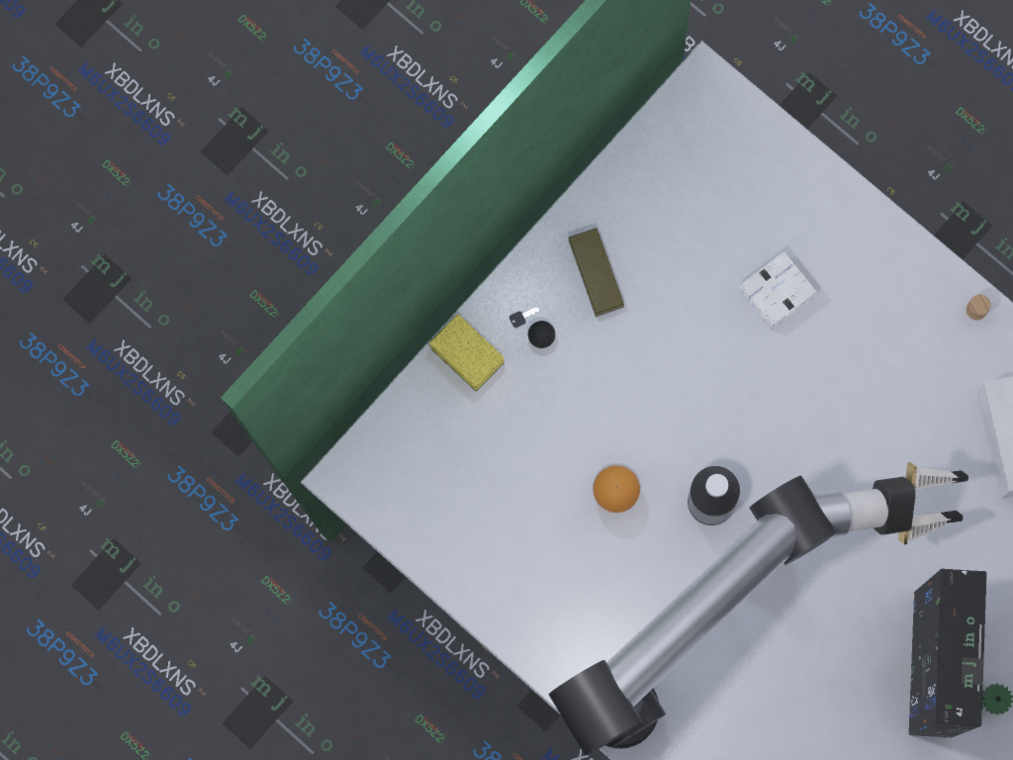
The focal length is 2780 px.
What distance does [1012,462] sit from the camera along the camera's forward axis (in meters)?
3.878

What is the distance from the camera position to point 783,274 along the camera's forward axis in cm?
397.9

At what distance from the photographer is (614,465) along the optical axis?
3929 millimetres

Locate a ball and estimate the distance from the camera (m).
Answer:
(541, 334), 3.963 m

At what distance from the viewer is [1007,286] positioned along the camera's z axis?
4.876m

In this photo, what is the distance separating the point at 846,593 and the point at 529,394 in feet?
1.741

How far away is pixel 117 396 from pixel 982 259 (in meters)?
1.538

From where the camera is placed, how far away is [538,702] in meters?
4.769

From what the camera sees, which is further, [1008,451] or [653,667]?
[1008,451]

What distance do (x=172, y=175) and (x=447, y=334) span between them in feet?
3.769

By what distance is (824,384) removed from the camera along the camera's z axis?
3.980 meters

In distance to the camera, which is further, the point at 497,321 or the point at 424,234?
the point at 497,321

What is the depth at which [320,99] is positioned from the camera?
4968 mm

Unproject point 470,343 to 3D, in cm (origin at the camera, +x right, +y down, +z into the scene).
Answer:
(-5.1, -5.1, 396.2)

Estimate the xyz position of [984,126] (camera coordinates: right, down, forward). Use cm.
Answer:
(84.7, -44.9, 492.9)

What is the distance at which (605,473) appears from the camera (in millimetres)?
3912

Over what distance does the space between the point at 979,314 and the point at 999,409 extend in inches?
5.86

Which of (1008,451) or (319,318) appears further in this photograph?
(1008,451)

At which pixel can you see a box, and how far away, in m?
(778, 290), 3.976 m
